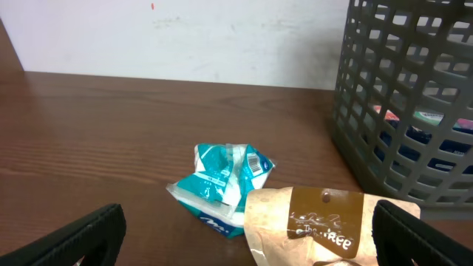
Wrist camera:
Is the brown packet to your left, gripper-wise? (Y/N) Answer: N
How far away along the pointing direction is the brown packet from the gripper fingertips (millimeters)? Answer: 97
Tell me whether the brown packet is above or below the gripper axis in the wrist view, and how far. (in millimeters) Count up as positive. Answer: -104
